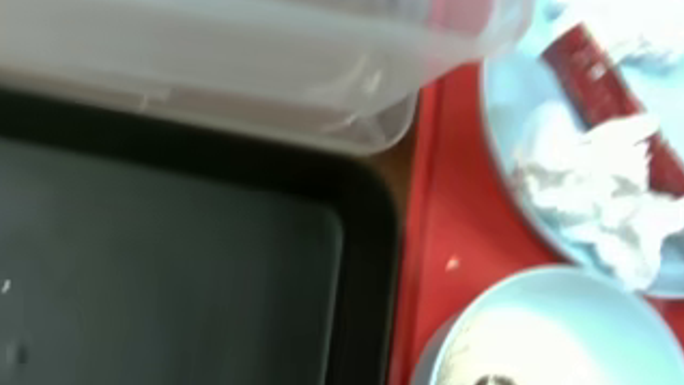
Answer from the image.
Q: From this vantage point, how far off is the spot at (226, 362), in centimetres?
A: 27.8 cm
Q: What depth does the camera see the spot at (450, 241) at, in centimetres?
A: 32.1 cm
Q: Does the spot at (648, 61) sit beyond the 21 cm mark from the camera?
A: Yes
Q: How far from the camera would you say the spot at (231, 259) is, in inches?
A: 11.3 in
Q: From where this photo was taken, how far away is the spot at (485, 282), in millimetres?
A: 322 mm
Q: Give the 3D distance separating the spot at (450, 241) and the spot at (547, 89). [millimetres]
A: 93 mm
